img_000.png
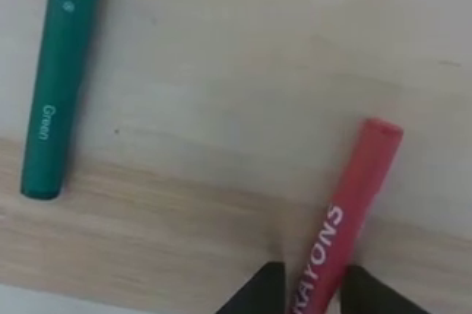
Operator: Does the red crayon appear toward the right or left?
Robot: Right.
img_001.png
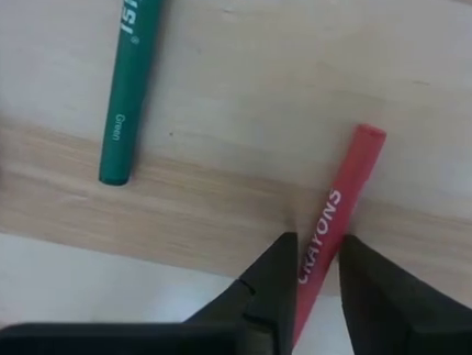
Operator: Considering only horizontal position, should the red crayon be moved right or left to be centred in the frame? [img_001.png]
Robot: Left.
